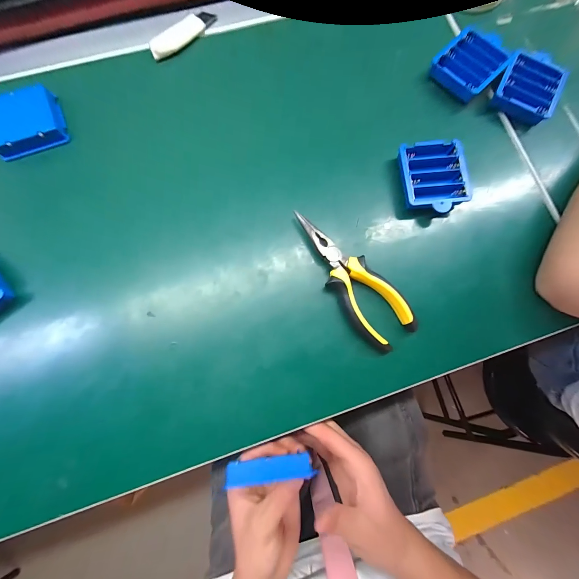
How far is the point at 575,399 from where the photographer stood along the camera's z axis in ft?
1.369

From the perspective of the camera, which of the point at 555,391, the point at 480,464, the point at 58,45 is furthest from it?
the point at 480,464

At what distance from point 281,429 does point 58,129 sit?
370 millimetres

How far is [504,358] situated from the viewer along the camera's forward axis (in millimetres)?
600

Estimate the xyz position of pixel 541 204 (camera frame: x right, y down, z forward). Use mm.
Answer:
(274, -93, 294)

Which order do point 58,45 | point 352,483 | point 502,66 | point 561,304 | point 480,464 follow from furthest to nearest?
point 480,464 > point 58,45 > point 502,66 > point 561,304 > point 352,483

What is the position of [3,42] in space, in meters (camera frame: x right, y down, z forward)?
(-0.317, -0.274, 0.300)

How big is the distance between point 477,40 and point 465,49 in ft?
0.053

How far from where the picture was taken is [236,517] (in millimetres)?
258

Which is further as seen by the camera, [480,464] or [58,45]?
[480,464]

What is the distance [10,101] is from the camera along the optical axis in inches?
10.61

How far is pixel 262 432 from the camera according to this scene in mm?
241

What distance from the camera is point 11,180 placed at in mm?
334

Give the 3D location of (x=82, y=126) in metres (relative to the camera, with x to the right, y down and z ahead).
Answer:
(-0.276, -0.217, 0.359)

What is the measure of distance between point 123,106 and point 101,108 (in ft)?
0.092

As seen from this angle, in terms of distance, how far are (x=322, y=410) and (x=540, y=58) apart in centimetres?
44.5

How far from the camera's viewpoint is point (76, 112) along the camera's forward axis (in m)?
0.348

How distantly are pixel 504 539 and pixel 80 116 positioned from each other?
1.667 metres

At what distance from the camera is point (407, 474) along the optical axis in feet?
1.208

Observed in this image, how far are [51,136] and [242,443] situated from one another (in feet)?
1.166

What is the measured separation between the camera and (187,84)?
14.92 inches

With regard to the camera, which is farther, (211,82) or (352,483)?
(211,82)

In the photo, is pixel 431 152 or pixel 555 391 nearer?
pixel 431 152
